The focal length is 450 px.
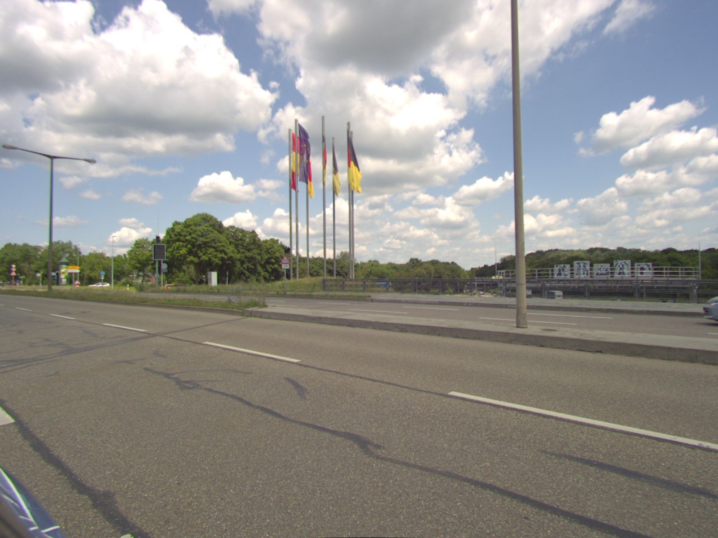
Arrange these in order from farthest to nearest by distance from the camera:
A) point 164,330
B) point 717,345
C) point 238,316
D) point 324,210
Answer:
1. point 324,210
2. point 238,316
3. point 164,330
4. point 717,345

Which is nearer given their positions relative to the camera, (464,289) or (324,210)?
(464,289)

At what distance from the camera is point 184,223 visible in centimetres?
7216

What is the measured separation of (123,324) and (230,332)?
4.46 meters

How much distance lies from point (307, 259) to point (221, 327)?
47.9m

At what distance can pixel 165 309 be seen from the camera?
18.3m

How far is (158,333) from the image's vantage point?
10.8m

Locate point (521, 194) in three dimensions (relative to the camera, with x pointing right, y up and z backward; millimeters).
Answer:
(3309, 1477, -9022)

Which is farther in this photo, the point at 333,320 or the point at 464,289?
the point at 464,289

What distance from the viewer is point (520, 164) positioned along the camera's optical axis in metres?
9.00

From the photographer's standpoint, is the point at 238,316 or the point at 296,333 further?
the point at 238,316

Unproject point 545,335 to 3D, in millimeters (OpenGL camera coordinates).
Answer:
(3335, -1149, -7929)

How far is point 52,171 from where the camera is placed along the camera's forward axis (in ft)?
109

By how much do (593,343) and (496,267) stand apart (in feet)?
126

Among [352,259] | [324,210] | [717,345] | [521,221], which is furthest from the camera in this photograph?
[352,259]

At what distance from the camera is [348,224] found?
53.9 meters

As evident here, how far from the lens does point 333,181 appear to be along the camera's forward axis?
58954 mm

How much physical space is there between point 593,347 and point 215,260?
2746 inches

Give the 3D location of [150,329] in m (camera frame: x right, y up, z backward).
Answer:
(-5.25, -1.49, -11.40)

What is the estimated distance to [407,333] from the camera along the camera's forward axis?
963 centimetres

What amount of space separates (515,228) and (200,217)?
7434 centimetres

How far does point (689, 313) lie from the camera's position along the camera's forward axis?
1626cm

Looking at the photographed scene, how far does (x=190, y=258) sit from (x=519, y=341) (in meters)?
70.2
